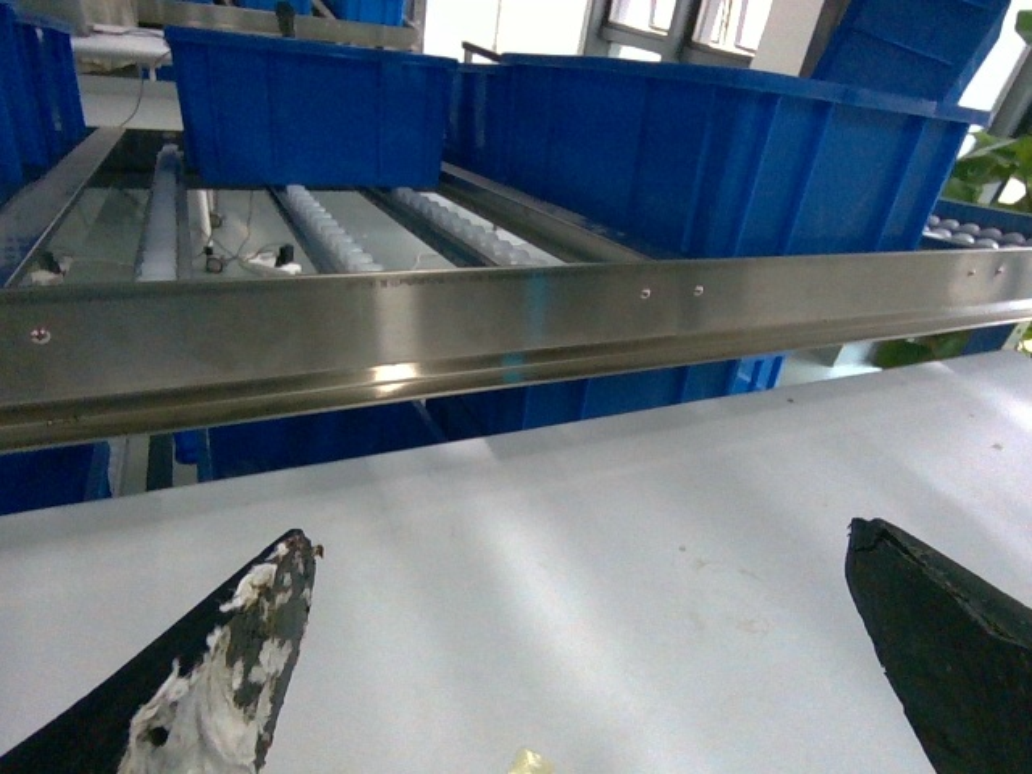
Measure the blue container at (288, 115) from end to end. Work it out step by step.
Actual size ≈ 31.7 cm
Edge pixels: (181, 104), (442, 133)
Size in the image = √((442 − 181)² + (133 − 104)²) = 263 px
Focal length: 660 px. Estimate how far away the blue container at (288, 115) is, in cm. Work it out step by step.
Distance = focal length × actual size ÷ size in the image = 660 × 31.7 ÷ 263 = 79.6 cm
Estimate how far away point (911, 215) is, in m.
0.700
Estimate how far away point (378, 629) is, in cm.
41.1
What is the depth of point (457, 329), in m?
0.476
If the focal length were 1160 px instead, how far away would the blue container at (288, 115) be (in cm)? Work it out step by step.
Distance = focal length × actual size ÷ size in the image = 1160 × 31.7 ÷ 263 = 139.8 cm
